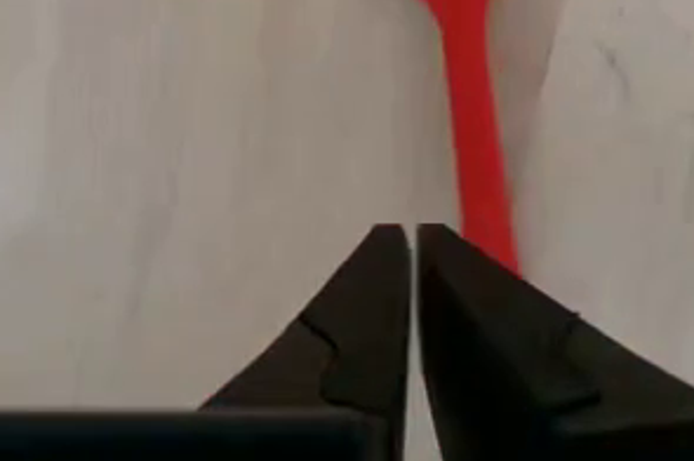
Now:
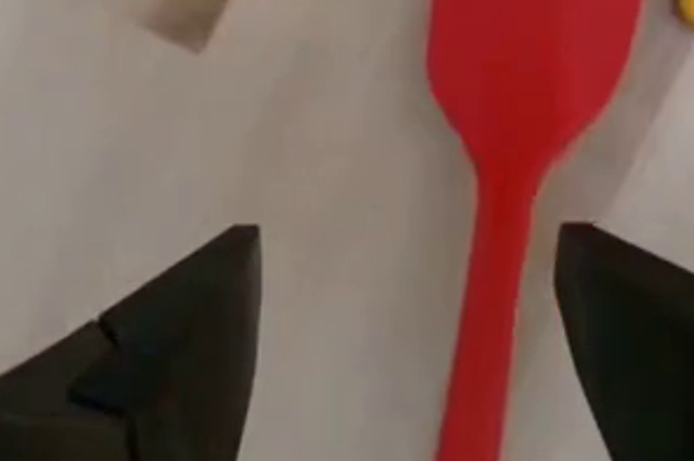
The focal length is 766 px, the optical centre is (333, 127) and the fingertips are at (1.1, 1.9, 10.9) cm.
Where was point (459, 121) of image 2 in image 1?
out of view
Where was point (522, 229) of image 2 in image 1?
[480, 49]
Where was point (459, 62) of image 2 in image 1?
out of view
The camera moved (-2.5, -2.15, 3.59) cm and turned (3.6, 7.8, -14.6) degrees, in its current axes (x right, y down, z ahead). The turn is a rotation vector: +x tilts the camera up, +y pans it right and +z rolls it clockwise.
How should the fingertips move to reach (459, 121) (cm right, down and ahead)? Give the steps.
Match in image 1: out of view, so can't triangulate
Depth by eye ≈ 15.4 cm
Right of the camera = (x - centre x) · depth / focal length = (459 - 333) · 15.4 / 766 = 2.5 cm
Down from the camera = (y - centre y) · depth / focal length = (121 - 127) · 15.4 / 766 = -0.1 cm
Offset = (right, down, depth) - fingertips = (2.5, -0.1, 15.4) - (1.1, 1.9, 10.9) = (1.4, -2.0, 4.5) cm
Between the fingers? no
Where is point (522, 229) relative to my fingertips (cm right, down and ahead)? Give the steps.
Match in image 1: (480, 49)
Lens distortion: small
Corrected for the turn = (480, 49) rotated by (-3.6, -7.8, 14.6) degrees = (383, 124)
Disparity in x = 383 - 522 = -139 px
Pixels from centre = 383 - 333 = 50 px
Depth = (focal length · move right - pixels from centre · move ahead) / disparity = (766 · (-2.5) - 50 · 3.59) / (-139) = (-1915 - 179.5) / (-139) = -2094.5 / (-139) = 15.1 cm
Right of the camera = (x - centre x) · depth / focal length = (522 - 333) · 15.1 / 766 = 3.7 cm
Down from the camera = (y - centre y) · depth / focal length = (229 - 127) · 15.1 / 766 = 2.0 cm
Offset = (right, down, depth) - fingertips = (3.7, 2.0, 15.1) - (1.1, 1.9, 10.9) = (2.6, 0.1, 4.2) cm
Between the fingers? no
